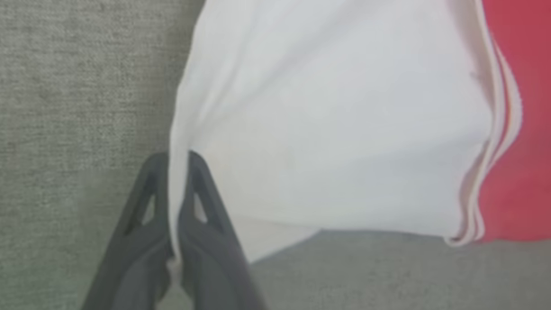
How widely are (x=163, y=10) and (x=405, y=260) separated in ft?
0.440

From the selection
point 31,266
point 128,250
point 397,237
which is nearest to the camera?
point 128,250

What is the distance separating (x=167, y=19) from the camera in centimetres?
14.1

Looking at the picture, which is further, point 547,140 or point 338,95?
point 547,140

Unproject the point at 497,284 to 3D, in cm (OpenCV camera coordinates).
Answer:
(9.5, 5.6, 21.3)

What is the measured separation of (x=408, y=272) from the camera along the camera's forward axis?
0.620 feet

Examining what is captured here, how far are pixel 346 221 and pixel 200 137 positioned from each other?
67 mm

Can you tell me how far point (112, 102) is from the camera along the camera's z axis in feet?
0.435

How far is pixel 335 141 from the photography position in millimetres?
163

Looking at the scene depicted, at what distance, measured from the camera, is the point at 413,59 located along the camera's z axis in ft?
0.583

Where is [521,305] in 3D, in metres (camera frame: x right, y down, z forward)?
(0.109, 0.068, 0.220)

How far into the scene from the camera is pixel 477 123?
0.619ft

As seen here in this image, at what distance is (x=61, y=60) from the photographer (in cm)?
12.6

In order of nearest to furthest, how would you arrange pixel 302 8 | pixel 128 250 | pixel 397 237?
pixel 128 250 < pixel 302 8 < pixel 397 237

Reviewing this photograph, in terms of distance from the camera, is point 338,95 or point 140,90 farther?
point 338,95

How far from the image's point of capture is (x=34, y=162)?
0.398 feet

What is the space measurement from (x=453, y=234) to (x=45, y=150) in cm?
16.0

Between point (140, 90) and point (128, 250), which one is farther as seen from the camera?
point (140, 90)

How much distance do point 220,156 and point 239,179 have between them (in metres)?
0.011

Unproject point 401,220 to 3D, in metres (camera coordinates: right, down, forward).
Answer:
(0.047, 0.025, 0.182)

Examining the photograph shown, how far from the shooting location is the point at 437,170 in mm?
184

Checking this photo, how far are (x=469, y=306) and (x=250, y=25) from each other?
15.1 cm

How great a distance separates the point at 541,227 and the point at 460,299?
0.051m
